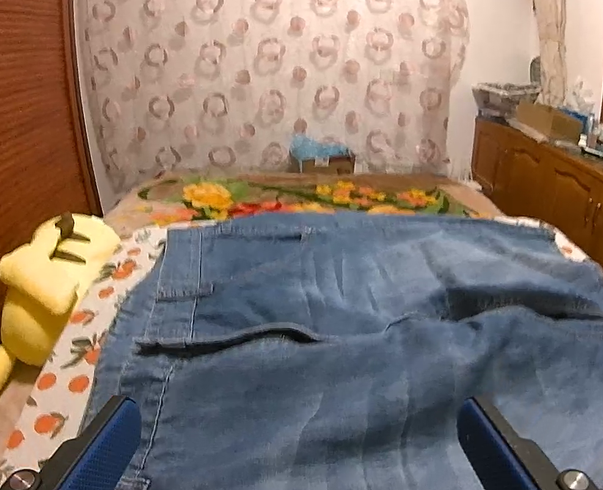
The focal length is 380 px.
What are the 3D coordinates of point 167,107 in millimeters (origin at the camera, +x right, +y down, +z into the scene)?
(-765, -818, 2001)

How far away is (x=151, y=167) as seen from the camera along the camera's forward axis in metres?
2.150

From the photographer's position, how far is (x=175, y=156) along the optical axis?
2136mm

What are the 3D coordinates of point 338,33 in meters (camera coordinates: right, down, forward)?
(0.208, -1.211, 1.905)

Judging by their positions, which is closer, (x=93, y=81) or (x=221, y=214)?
(x=221, y=214)

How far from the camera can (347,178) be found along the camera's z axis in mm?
1578

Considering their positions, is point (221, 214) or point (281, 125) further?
point (281, 125)

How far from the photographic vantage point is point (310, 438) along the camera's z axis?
190 mm

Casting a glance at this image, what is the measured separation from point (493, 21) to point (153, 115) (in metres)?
2.153

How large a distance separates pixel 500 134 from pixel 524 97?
28.5cm

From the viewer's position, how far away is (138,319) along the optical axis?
12.68 inches

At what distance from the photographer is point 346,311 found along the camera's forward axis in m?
0.321

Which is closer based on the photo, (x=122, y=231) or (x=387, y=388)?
(x=387, y=388)

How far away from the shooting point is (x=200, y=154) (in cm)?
214.6

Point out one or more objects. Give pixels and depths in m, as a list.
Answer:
- yellow plush toy (44, 291): 0.533 m

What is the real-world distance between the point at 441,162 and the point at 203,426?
2319mm

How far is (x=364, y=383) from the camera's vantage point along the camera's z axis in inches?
8.62

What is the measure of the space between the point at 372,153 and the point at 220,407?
2.159 m
